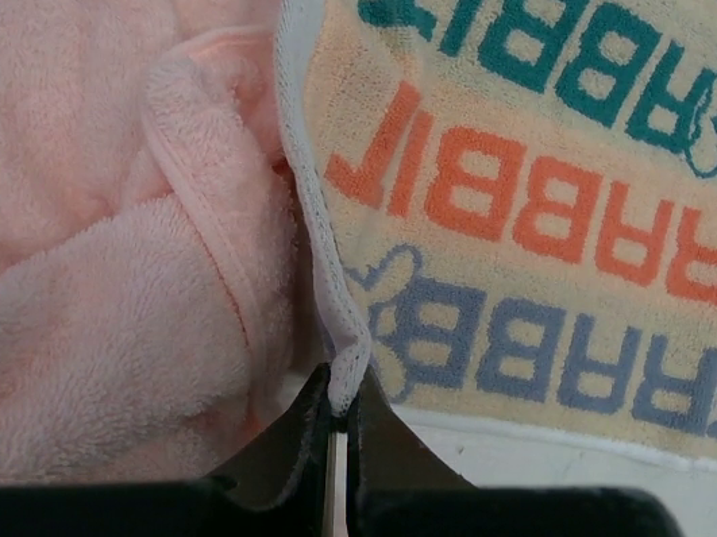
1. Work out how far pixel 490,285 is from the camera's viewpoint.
Approximately 0.205m
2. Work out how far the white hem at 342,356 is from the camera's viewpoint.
Approximately 0.131m
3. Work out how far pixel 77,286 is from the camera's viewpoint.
Approximately 0.117m
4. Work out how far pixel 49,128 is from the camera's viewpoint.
Approximately 0.160m
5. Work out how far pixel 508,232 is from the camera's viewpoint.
Approximately 0.206m
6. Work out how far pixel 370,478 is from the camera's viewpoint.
Approximately 0.073m
